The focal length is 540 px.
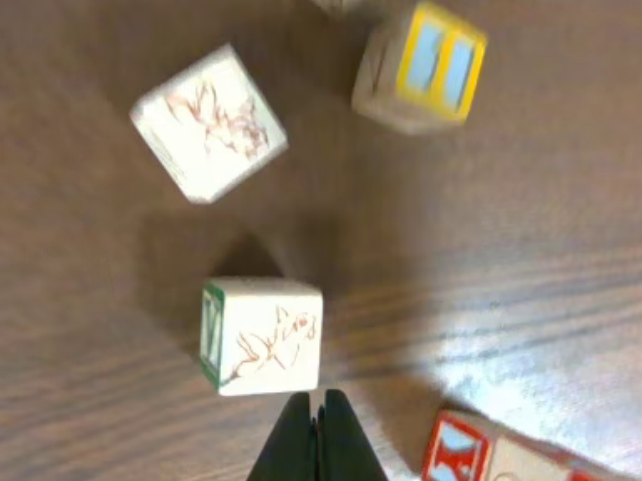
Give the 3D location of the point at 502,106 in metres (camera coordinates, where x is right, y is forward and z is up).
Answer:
(0.077, 0.230, 0.058)

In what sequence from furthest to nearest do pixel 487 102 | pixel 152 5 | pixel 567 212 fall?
pixel 567 212
pixel 487 102
pixel 152 5

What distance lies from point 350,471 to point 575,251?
0.710 feet

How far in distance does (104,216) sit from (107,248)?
0.033ft

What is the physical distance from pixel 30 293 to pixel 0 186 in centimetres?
3.3

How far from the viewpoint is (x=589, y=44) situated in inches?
9.78

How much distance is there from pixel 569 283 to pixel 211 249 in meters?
0.17

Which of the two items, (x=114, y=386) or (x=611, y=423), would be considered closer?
(x=114, y=386)

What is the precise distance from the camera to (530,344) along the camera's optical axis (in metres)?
0.24

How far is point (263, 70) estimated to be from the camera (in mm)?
187

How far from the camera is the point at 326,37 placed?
0.643 feet

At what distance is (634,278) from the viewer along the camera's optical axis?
10.51 inches

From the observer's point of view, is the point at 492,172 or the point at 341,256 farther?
the point at 492,172

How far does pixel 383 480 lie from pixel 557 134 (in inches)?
8.52

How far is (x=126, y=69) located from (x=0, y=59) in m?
0.04

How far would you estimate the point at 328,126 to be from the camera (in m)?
0.20

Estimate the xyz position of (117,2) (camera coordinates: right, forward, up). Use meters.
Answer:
(-0.064, 0.168, 0.075)

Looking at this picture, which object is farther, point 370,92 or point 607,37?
point 607,37

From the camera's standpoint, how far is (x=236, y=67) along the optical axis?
152 millimetres

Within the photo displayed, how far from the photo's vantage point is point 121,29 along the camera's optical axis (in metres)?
0.17

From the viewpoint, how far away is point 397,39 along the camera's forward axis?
0.591ft

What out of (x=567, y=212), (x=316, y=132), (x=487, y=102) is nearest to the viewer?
(x=316, y=132)

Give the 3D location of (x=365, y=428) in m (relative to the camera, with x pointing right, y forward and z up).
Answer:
(0.017, 0.211, -0.072)
